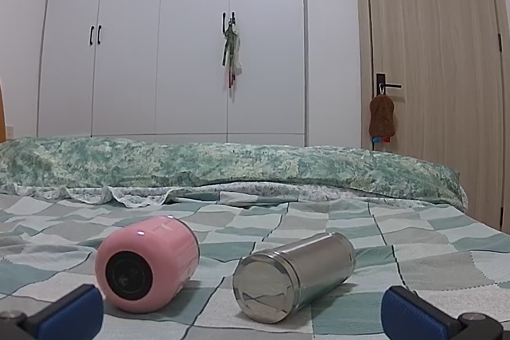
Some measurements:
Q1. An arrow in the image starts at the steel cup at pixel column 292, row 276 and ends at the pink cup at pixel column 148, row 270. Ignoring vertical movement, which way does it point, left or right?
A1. left

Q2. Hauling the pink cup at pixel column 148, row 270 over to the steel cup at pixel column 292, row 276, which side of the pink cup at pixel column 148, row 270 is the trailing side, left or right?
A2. left

